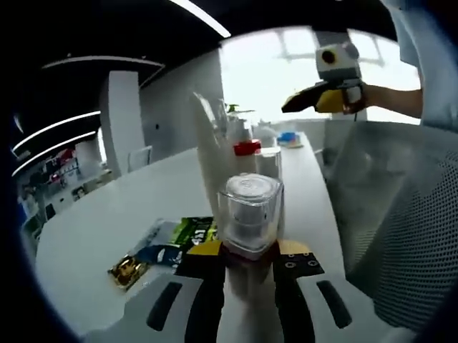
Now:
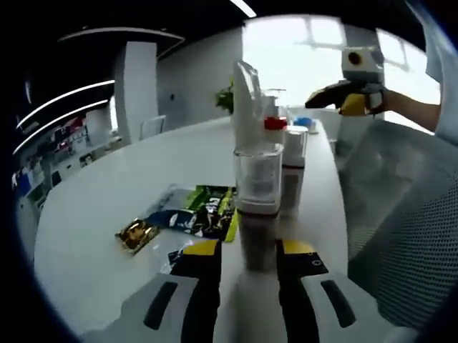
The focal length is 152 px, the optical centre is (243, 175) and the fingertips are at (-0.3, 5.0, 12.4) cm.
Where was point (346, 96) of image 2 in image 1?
[321, 93]
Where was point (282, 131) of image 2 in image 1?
[254, 155]
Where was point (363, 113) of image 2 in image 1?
[342, 111]
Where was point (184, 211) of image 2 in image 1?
[171, 246]
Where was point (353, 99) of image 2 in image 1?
[329, 95]
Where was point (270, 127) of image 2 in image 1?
[240, 153]
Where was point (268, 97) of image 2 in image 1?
[237, 121]
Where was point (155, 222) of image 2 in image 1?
[144, 258]
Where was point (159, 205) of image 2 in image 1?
[146, 241]
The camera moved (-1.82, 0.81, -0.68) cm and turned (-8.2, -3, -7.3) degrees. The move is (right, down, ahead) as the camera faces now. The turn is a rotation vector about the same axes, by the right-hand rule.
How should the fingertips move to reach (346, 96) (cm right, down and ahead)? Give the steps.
Match in image 1: (321, 93)
Lens distortion: too large to triangulate
Depth: about 18.2 cm
Right of the camera: about 17.1 cm
Down from the camera: about -13.2 cm
From the fingertips = (right, down, depth) - fingertips = (17.1, -13.2, 18.2) - (-0.3, 5.0, 12.4) = (17.4, -18.2, 5.8) cm
If I closed now, would that point be between the fingertips? no
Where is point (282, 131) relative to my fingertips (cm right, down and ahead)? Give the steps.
Match in image 1: (254, 155)
Lens distortion: too large to triangulate
Depth: about 16.0 cm
Right of the camera: about 4.3 cm
Down from the camera: about -5.0 cm
From the fingertips = (right, down, depth) - fingertips = (4.3, -5.0, 16.0) - (-0.3, 5.0, 12.4) = (4.6, -10.0, 3.6) cm
If I closed now, would that point be between the fingertips? no
